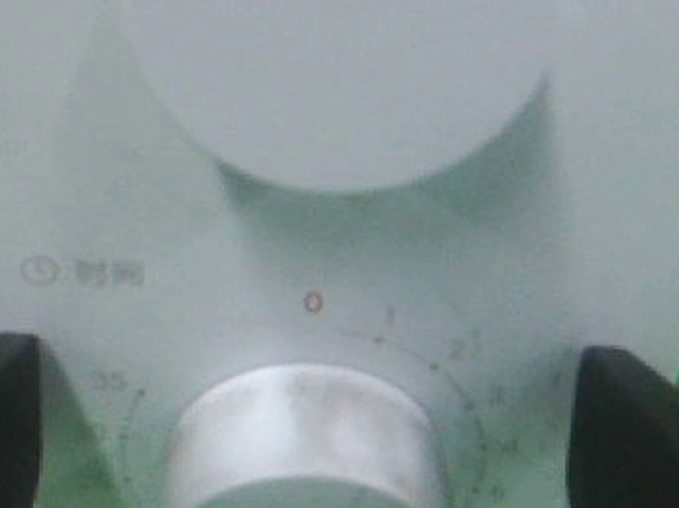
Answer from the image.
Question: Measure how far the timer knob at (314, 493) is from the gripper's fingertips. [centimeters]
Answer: 1.1 cm

